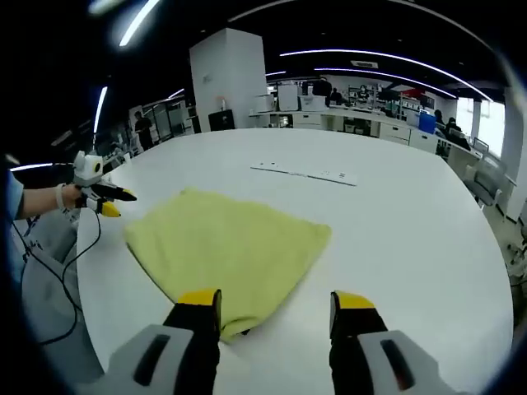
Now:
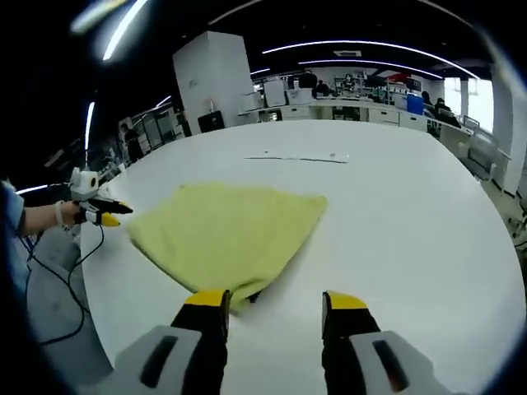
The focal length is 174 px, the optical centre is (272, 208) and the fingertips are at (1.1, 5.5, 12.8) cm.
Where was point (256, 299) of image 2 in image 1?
[249, 332]
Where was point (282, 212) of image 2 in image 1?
[283, 240]
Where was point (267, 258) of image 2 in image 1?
[263, 292]
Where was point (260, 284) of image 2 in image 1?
[253, 321]
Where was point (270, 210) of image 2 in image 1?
[270, 235]
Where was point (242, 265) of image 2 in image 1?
[237, 295]
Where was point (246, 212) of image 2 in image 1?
[245, 234]
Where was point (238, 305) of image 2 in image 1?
[229, 338]
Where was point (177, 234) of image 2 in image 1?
[173, 247]
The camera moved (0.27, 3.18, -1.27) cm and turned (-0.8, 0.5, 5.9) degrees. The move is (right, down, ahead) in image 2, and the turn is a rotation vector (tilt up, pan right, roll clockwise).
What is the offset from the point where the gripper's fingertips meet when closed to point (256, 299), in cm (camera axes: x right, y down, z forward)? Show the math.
Same point in image 1: (249, 332)
Lens distortion: too large to triangulate
Depth by eye ≈ 15.8 cm
Right of the camera ≈ -1.6 cm
Down from the camera ≈ 9.2 cm
From the fingertips = (right, down, depth) − fingertips = (-1.6, 9.2, 15.8) − (1.1, 5.5, 12.8) = (-2.7, 3.7, 3.0) cm
Would the fingertips close on that exact spot? no
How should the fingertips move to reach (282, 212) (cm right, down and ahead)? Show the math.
Same point in image 1: (283, 240)
Lens distortion: small
Corrected for the turn = (283, 240) rotated by (0.8, -0.5, -5.9) degrees = (285, 236)
Parallax in y = 236 − 212 = 24 px
Pixels from centre = 236 − 208 = 28 px
Depth = (focal length × move down − pixels from centre × move ahead) / parallax = (174 × 3.18 − 28 × (-1.27)) / 24 = (553.32 − (-35.56)) / 24 = 588.88 / 24 = 24.5 cm
Right of the camera = (x − centre x) × depth / focal length = (282 − 272) × 24.5 / 174 = 1.4 cm
Down from the camera = (y − centre y) × depth / focal length = (212 − 208) × 24.5 / 174 = 0.6 cm
From the fingertips = (right, down, depth) − fingertips = (1.4, 0.6, 24.5) − (1.1, 5.5, 12.8) = (0.3, -4.9, 11.7) cm
Would the fingertips close on that exact spot? no
